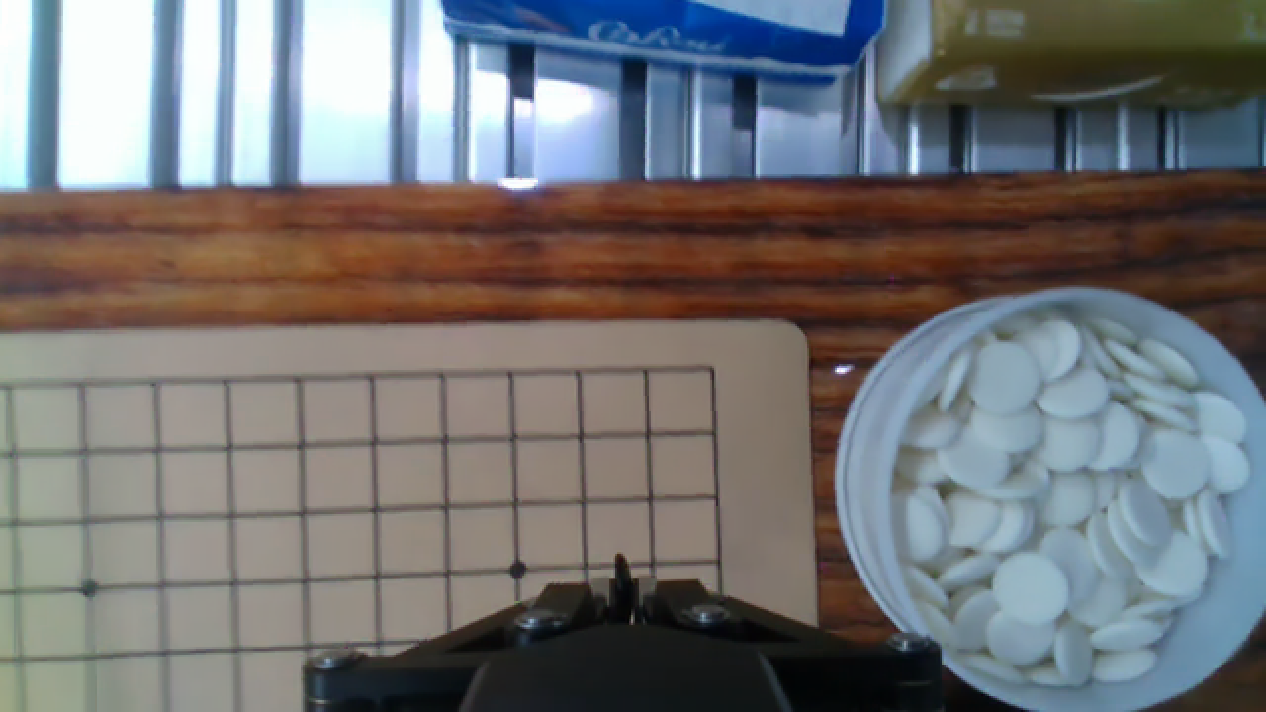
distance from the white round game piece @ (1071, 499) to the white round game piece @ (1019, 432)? Just about 2.9 cm.
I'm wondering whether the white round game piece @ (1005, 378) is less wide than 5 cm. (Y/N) Y
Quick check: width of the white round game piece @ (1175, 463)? About 2.2 cm across.
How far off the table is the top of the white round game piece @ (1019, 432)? It reaches 4.6 cm.
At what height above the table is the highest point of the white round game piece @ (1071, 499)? Its top is 4.1 cm up.
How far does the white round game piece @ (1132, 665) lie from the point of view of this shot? It's about 28.2 cm away.
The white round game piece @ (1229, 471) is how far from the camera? I'd say 28.4 cm.
